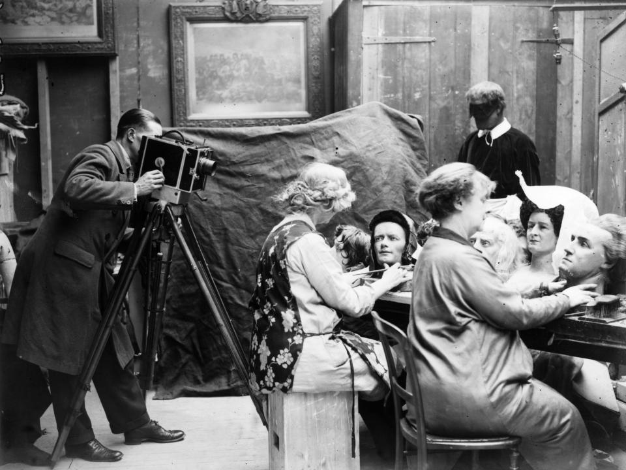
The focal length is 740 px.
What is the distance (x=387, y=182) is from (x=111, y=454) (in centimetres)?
233

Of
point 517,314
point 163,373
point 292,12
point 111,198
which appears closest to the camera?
point 517,314

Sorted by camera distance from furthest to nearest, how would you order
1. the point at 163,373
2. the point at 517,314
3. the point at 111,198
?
the point at 163,373, the point at 111,198, the point at 517,314

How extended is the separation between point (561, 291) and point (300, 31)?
3.40 metres

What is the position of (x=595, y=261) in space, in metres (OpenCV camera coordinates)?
(1.17, 0.11, 3.10)

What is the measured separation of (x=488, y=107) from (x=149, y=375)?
2726 millimetres

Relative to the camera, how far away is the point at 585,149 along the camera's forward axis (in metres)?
5.40

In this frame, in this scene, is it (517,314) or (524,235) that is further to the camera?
(524,235)

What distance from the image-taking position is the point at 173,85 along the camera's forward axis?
5543 millimetres

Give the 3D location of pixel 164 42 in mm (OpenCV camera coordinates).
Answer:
(-1108, -1440, 5562)

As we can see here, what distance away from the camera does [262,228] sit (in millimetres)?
4754

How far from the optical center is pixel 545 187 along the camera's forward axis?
384 centimetres

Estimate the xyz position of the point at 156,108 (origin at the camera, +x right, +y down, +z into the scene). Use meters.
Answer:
(-1.18, -0.95, 5.59)

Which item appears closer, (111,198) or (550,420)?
(550,420)

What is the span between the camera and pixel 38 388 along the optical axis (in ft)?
12.2

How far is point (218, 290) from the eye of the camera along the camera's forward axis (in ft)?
15.6

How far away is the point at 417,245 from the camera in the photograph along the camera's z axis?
3.99 metres

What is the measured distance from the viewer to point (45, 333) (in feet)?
11.6

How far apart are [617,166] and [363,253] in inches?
66.8

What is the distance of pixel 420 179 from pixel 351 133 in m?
0.55

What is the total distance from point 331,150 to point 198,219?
0.97 m

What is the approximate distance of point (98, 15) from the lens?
5410mm

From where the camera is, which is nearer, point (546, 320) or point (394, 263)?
point (546, 320)
